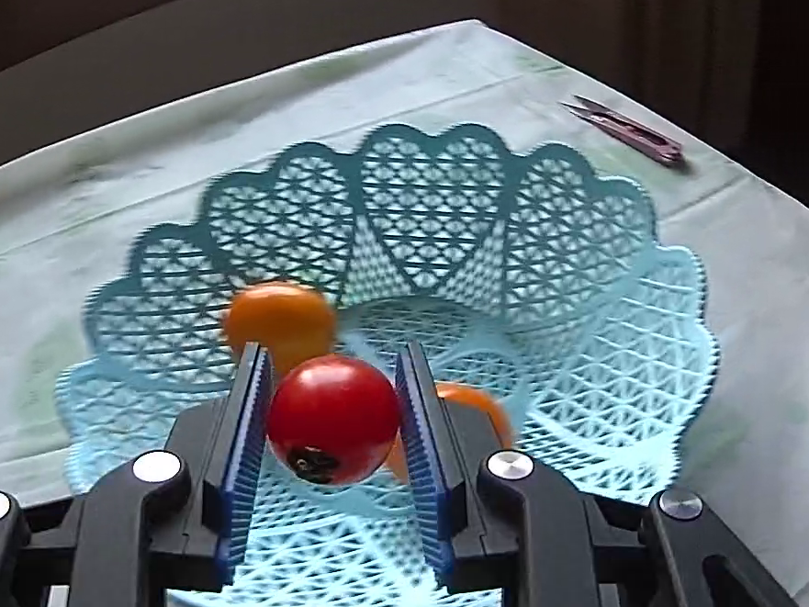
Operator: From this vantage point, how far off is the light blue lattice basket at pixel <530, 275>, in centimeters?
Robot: 22.3
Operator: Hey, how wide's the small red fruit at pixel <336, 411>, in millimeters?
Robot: 25
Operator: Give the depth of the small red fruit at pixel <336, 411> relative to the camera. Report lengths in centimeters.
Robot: 10.3
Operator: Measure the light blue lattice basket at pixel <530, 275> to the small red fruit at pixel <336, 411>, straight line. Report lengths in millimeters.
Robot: 146
